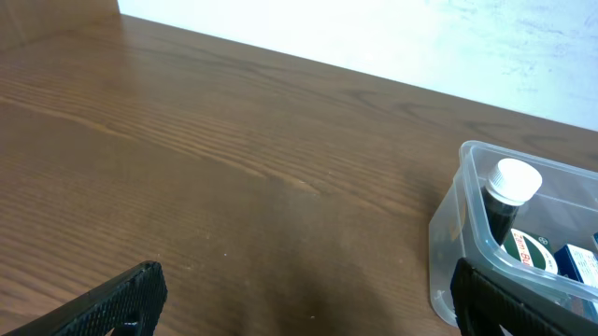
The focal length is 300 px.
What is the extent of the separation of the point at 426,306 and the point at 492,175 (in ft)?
0.389

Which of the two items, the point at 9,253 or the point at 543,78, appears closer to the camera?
the point at 9,253

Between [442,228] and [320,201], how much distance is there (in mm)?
118

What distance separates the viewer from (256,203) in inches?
11.98

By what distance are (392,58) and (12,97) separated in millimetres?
569

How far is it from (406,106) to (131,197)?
0.423 metres

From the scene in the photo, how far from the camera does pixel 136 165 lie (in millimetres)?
321

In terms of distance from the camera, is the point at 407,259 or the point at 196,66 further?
the point at 196,66

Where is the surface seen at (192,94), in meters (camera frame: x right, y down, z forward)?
(-0.157, -0.108, 0.438)

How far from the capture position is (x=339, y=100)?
0.489 metres

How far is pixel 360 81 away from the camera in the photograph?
21.71 inches

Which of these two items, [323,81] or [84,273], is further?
[323,81]

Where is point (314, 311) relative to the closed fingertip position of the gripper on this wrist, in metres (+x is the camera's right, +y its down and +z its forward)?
(0.011, 0.076, 0.138)

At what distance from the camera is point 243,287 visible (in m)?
0.239

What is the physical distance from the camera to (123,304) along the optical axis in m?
0.076

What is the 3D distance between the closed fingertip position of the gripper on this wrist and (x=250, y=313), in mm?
154

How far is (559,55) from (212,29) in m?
0.616

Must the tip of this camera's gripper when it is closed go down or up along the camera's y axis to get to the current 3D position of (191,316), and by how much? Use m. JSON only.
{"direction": "down", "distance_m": 0.073}

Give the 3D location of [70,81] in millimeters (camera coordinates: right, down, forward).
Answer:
(-324, -122, 421)

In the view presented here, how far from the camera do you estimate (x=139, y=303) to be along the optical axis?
83 mm

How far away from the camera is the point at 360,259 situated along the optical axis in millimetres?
274

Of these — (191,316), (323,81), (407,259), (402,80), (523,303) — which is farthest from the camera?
(402,80)

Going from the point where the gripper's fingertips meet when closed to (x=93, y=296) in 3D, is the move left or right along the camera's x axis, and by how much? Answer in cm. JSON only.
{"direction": "left", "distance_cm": 4.7}

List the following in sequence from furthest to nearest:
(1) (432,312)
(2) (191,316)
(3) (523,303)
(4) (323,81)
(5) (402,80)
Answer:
(5) (402,80) > (4) (323,81) > (1) (432,312) > (2) (191,316) > (3) (523,303)

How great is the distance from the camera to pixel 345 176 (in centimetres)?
35.3

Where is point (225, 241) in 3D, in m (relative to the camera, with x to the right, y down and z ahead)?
(-0.067, 0.064, 0.268)

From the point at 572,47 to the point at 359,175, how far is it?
1.416 ft
